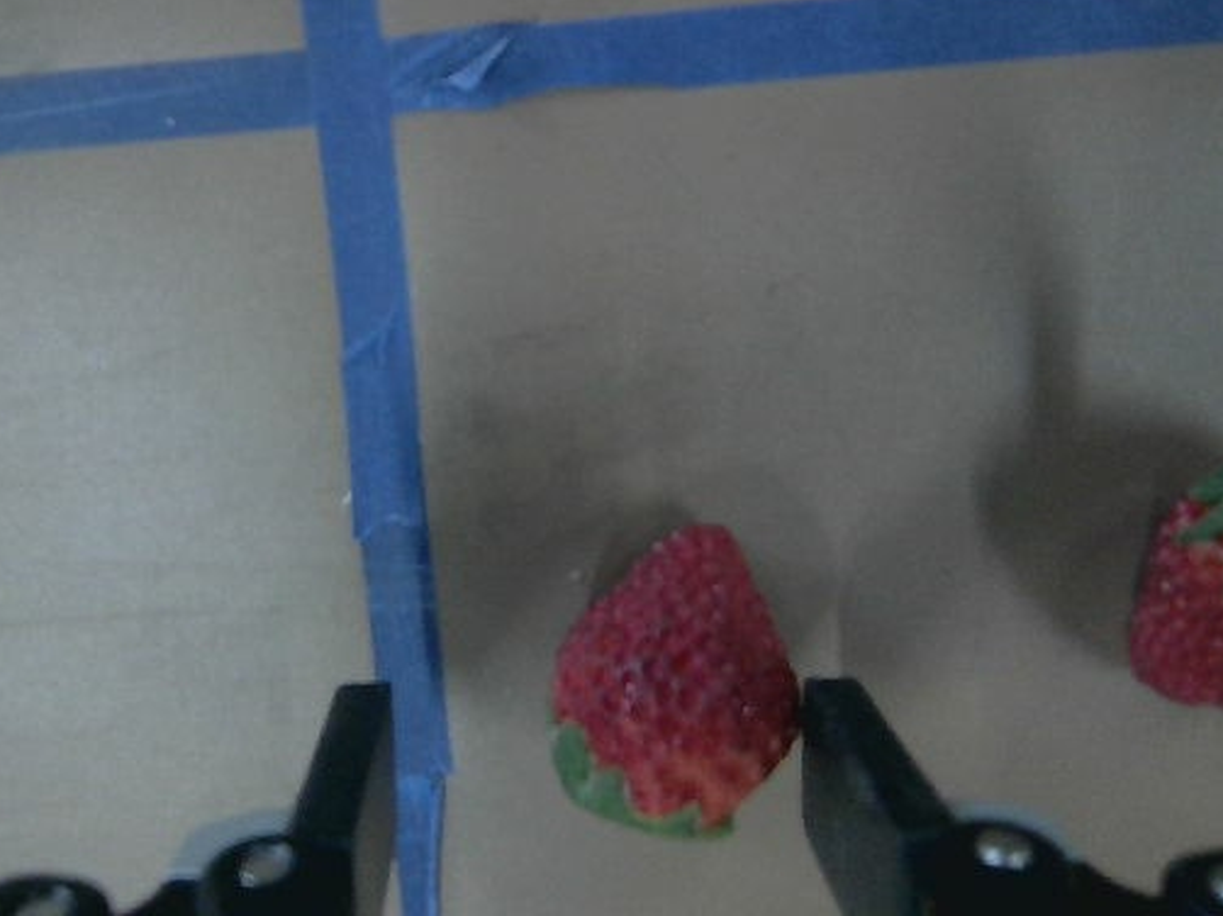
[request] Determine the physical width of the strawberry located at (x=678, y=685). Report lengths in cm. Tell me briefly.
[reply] Width-wise, the strawberry located at (x=678, y=685) comes in at 3.1 centimetres.
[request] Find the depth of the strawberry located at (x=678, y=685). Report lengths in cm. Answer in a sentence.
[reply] The camera depth at the strawberry located at (x=678, y=685) is 14.1 centimetres.
